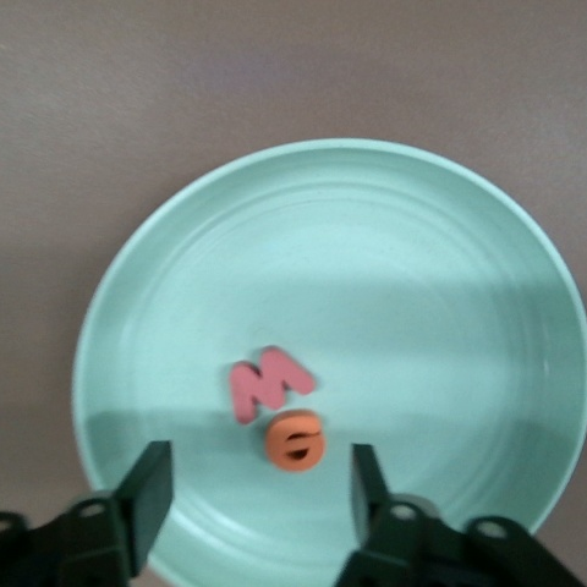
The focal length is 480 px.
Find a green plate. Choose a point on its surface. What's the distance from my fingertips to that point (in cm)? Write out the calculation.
Where the fingertips would meet: at (264, 467), depth ≈ 16.4 cm
Green plate: at (336, 245), depth ≈ 18.9 cm
Forward = object depth − fingertip depth = 18.9 − 16.4 = 2.5 cm
Right of the fingertips ≈ 2.7 cm
Down from the fingertips ≈ -8.0 cm
Total distance = √(forward² + right² + down²) = √(2.5² + 2.7² + (-8.0)²) = 8.8 cm
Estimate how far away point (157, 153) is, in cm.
18.4
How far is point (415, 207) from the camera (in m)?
0.183
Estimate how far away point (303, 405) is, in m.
0.202
